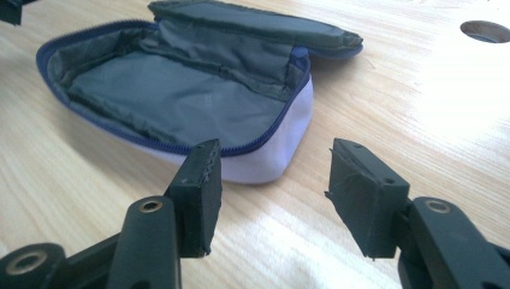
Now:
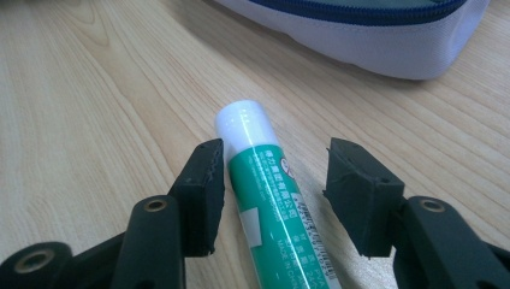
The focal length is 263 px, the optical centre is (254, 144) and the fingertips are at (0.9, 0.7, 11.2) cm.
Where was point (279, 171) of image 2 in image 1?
out of view
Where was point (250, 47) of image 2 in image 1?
[131, 161]
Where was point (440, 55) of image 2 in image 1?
[272, 166]
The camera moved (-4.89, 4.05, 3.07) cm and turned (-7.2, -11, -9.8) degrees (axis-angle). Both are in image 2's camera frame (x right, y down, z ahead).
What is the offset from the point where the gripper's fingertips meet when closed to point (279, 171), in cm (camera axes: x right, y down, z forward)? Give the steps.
Match in image 1: out of view, so can't triangulate
Depth by eye ≈ 8.6 cm
Right of the camera = (x - centre x) × depth / focal length = (279 - 254) × 8.6 / 263 = 0.8 cm
Down from the camera = (y - centre y) × depth / focal length = (171 - 144) × 8.6 / 263 = 0.9 cm
Offset = (right, down, depth) - fingertips = (0.8, 0.9, 8.6) - (0.9, 0.7, 11.2) = (-0.1, 0.2, -2.6) cm
Between the fingers? maybe
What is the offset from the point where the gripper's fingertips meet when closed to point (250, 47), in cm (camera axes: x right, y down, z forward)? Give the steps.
Match in image 1: (131, 161)
Lens distortion: small
With the camera's turn undone = (131, 161) rotated by (7.2, 11, 9.8) degrees = (189, 112)
Disparity in y = 112 - 47 = 65 px
Pixels from centre = 112 - 144 = -32 px
Depth = (focal length × move down - pixels from centre × move ahead) / disparity = (263 × 4.05 - (-32) × 3.07) / 65 = (1065.15 - (-98.24)) / 65 = 1163.39 / 65 = 17.9 cm
Right of the camera = (x - centre x) × depth / focal length = (250 - 254) × 17.9 / 263 = -0.3 cm
Down from the camera = (y - centre y) × depth / focal length = (47 - 144) × 17.9 / 263 = -6.6 cm
Offset = (right, down, depth) - fingertips = (-0.3, -6.6, 17.9) - (0.9, 0.7, 11.2) = (-1.2, -7.3, 6.7) cm
Between the fingers? no
